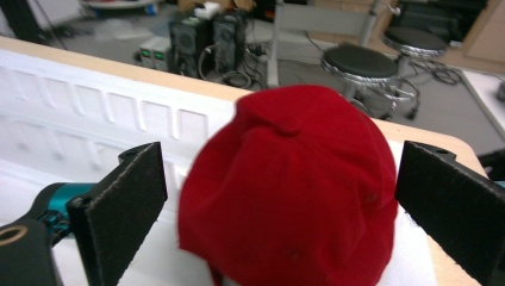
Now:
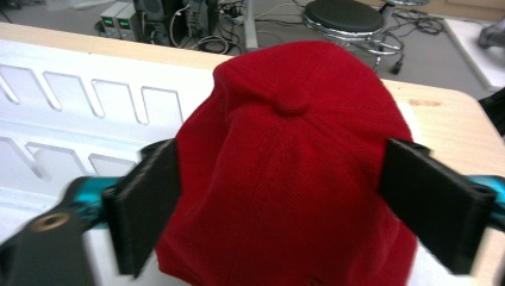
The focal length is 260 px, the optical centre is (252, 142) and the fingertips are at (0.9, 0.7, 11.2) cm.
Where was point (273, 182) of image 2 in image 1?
[268, 180]
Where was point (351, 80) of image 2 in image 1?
[337, 115]
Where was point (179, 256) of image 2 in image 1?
[196, 237]
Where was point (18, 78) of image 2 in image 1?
[87, 95]
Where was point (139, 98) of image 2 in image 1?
[177, 118]
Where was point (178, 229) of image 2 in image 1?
[198, 211]
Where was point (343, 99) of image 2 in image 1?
[328, 128]
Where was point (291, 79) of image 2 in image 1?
[291, 111]
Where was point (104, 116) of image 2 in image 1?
[146, 130]
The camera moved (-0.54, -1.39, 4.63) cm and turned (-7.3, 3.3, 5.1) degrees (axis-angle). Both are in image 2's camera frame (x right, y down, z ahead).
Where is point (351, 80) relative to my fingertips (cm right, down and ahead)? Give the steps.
Match in image 1: (337, 115)
Lens distortion: small
Corrected for the turn = (337, 115) rotated by (7.3, -3.3, -5.1) degrees = (318, 75)
Parallax in x = 318 - 351 = -33 px
Pixels from centre = 318 - 252 = 66 px
Depth = (focal length * move right - pixels from centre * move ahead) / parallax = (260 * (-0.54) - 66 * 4.63) / (-33) = (-140.4 - 305.58) / (-33) = -445.98 / (-33) = 13.5 cm
Right of the camera = (x - centre x) * depth / focal length = (351 - 252) * 13.5 / 260 = 5.1 cm
Down from the camera = (y - centre y) * depth / focal length = (80 - 142) * 13.5 / 260 = -3.2 cm
Offset = (right, down, depth) - fingertips = (5.1, -3.2, 13.5) - (0.9, 0.7, 11.2) = (4.2, -3.9, 2.3) cm
Between the fingers? no
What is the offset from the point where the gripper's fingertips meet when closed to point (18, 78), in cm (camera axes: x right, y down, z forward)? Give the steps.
Match in image 1: (87, 95)
Lens distortion: small
Corrected for the turn = (87, 95) rotated by (7.3, -3.3, -5.1) degrees = (55, 74)
Parallax in x = 55 - 18 = 37 px
Pixels from centre = 55 - 252 = -197 px
Depth = (focal length * move right - pixels from centre * move ahead) / parallax = (260 * (-0.54) - (-197) * 4.63) / 37 = (-140.4 - (-912.11)) / 37 = 771.71 / 37 = 20.9 cm
Right of the camera: about -19.0 cm
Down from the camera: about -5.2 cm
Offset = (right, down, depth) - fingertips = (-19.0, -5.2, 20.9) - (0.9, 0.7, 11.2) = (-19.9, -5.9, 9.7) cm
Between the fingers? no
